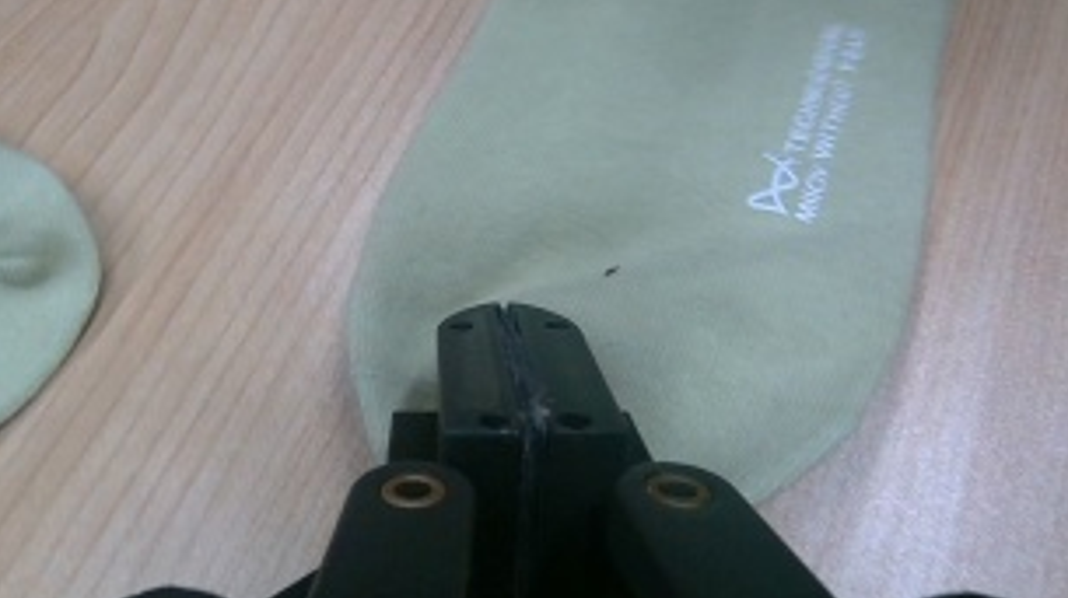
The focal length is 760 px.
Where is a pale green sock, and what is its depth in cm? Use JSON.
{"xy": [660, 180], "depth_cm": 10.9}
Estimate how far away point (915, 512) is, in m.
0.099
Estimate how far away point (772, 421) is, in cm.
9.0
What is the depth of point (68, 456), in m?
0.122
